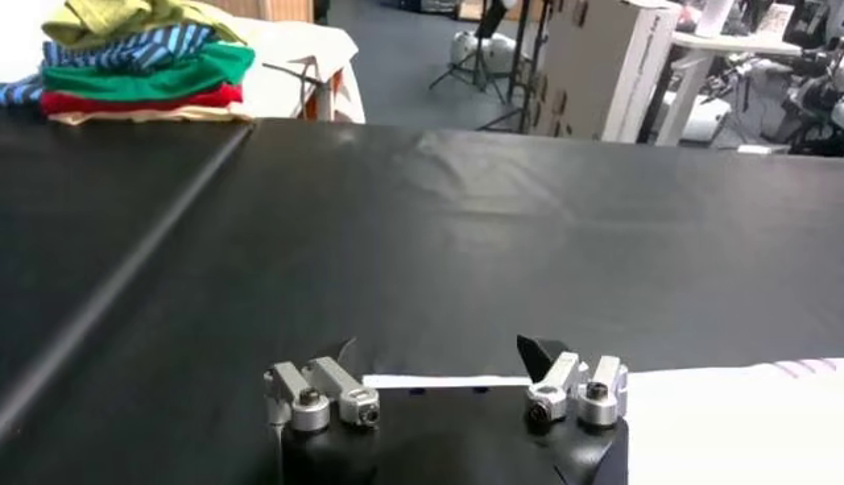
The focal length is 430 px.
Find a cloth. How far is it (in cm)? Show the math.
Pixel: (198, 73)
Edge pixels: (58, 90), (251, 63)
Size in pixels = √((251 − 58)² + (90 − 63)²) = 195 px
True size ≈ 26.1 cm
Depth = focal length × true size / size in pixels = 430 × 26.1 / 195 = 57.6 cm
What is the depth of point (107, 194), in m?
0.398
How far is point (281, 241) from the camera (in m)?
0.361
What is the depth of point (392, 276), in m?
0.337
